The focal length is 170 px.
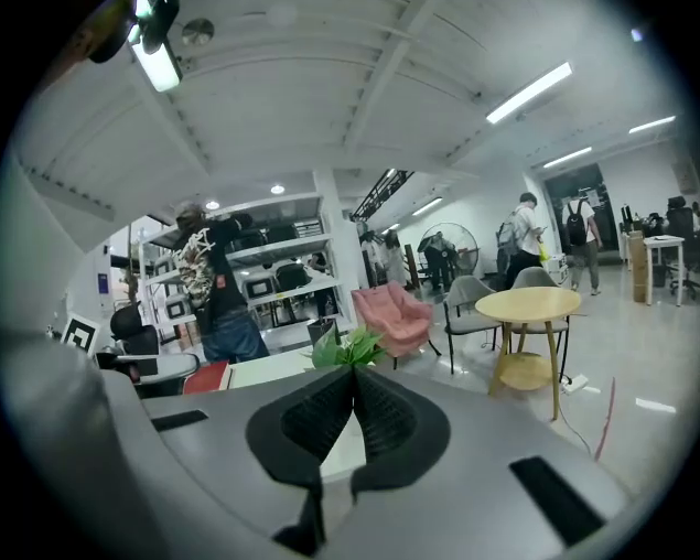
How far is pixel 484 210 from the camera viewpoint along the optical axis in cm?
319.2

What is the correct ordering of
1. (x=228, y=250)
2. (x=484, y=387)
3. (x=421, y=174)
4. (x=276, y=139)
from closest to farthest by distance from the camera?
(x=484, y=387)
(x=228, y=250)
(x=276, y=139)
(x=421, y=174)

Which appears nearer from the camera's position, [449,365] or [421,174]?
[449,365]

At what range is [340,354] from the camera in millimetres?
257

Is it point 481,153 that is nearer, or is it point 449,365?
point 449,365

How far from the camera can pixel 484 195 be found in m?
3.07

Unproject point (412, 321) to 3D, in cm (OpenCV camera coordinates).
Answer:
(68.6, 45.4, 174.6)

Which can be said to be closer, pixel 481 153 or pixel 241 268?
pixel 241 268

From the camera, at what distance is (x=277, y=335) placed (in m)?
1.76

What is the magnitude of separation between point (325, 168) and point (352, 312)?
2032 mm

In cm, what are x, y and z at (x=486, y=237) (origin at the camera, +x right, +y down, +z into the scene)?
(332.0, -103.6, 334.5)

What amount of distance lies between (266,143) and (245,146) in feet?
0.92

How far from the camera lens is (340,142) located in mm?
2092

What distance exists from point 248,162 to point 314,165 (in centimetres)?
95.0

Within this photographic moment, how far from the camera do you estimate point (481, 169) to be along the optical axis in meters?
2.90

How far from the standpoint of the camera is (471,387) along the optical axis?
1.08m

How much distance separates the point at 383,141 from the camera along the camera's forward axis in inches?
85.52

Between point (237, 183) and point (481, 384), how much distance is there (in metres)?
3.74

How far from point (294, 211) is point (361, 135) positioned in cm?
133.8

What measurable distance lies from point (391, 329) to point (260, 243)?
4.893ft

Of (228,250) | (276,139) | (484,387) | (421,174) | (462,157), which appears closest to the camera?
(484,387)

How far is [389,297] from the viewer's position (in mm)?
2117

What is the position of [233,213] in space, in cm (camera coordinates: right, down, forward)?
(-111.5, -63.5, 135.7)
